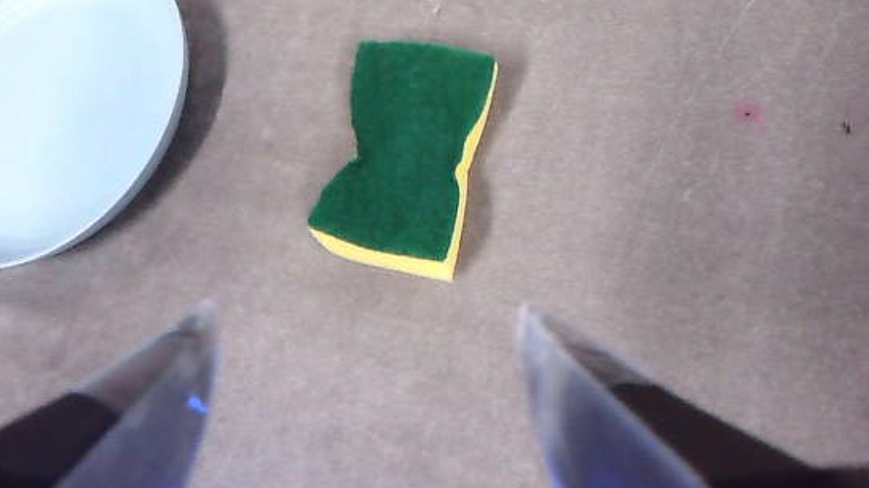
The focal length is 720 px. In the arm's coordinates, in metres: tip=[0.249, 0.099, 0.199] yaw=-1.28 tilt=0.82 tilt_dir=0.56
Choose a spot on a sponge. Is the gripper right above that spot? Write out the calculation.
Sponge: at (388, 212)
Spot straight below the gripper: (490, 425)
Gap right in the picture ≈ -0.034 m
Gap up in the picture ≈ 0.084 m
Picture right, in the arm's axes = (cos(yaw), sin(yaw)) = (cos(-1.28), sin(-1.28)) = (0.287, -0.958)
Picture up, in the arm's axes = (-sin(yaw), cos(yaw)) = (0.958, 0.287)
Move = gap right × picture right + gap up × picture up = -0.034 × (0.287, -0.958) + 0.084 × (0.958, 0.287) = (0.071, 0.057) m
Goal = tip + move = (0.249, 0.099) + (0.071, 0.057) = (0.320, 0.156) m
Distance to move = √(0.071² + 0.057²) = 0.091 m
Lined up (within 0.02 m)? 0.091 ≥ 0.02, so no
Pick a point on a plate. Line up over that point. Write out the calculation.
Plate: at (34, 110)
Spot straight below the gripper: (490, 425)
Gap right in the picture ≈ -0.255 m
Gap up in the picture ≈ 0.180 m
Picture right, in the arm's axes = (cos(yaw), sin(yaw)) = (cos(-1.28), sin(-1.28)) = (0.287, -0.958)
Picture up, in the arm's axes = (-sin(yaw), cos(yaw)) = (0.958, 0.287)
Move = gap right × picture right + gap up × picture up = -0.255 × (0.287, -0.958) + 0.180 × (0.958, 0.287) = (0.099, 0.296) m
Goal = tip + move = (0.249, 0.099) + (0.099, 0.296) = (0.348, 0.395) m
Distance to move = √(0.099² + 0.296²) = 0.312 m
Lined up already (within 0.02 m)? 0.312 ≥ 0.02, so no
